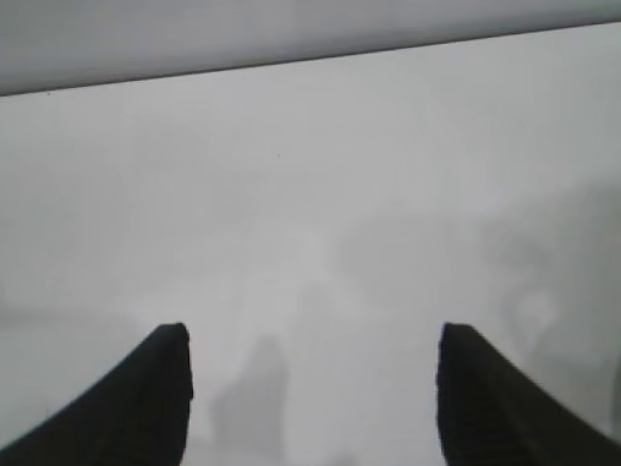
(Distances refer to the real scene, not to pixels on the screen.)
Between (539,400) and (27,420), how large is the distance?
19.2 centimetres

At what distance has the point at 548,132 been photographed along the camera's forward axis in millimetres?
319

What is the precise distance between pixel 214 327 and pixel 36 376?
0.07m

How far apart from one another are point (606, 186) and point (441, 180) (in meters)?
0.09

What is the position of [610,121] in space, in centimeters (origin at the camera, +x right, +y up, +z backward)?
(15.8, 5.9, -33.2)

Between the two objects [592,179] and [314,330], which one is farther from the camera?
[592,179]

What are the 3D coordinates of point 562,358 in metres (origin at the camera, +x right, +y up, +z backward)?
(0.112, -0.056, -0.282)

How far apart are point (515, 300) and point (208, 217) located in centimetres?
14.2

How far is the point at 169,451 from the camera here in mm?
107

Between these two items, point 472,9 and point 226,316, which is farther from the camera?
point 472,9

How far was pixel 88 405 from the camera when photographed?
90 mm

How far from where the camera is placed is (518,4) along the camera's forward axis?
0.32 m

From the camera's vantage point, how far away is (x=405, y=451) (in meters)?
0.25

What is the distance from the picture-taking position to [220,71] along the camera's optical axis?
293 millimetres

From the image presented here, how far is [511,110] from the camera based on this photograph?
1.044 feet

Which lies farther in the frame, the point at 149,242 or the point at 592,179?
the point at 592,179

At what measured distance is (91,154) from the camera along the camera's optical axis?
259mm

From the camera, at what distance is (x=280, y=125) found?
284 millimetres

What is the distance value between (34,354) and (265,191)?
0.11 meters

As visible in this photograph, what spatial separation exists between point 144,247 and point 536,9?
235 millimetres

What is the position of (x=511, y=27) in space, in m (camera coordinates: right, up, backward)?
(0.108, 0.111, -0.339)
